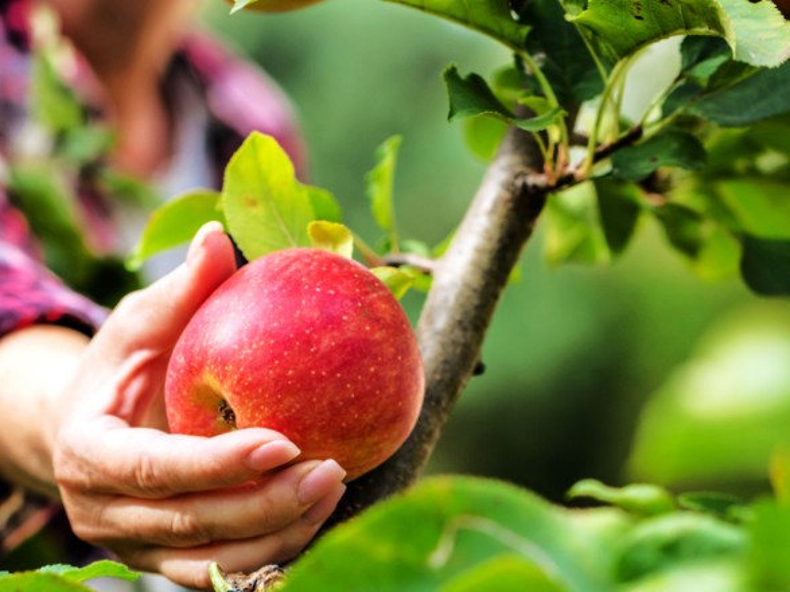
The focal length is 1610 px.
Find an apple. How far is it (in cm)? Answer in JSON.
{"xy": [300, 361], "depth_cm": 49.2}
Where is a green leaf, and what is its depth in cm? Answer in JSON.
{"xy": [447, 564], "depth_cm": 34.3}
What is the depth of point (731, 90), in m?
0.50
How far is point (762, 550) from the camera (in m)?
0.31
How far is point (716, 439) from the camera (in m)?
0.34
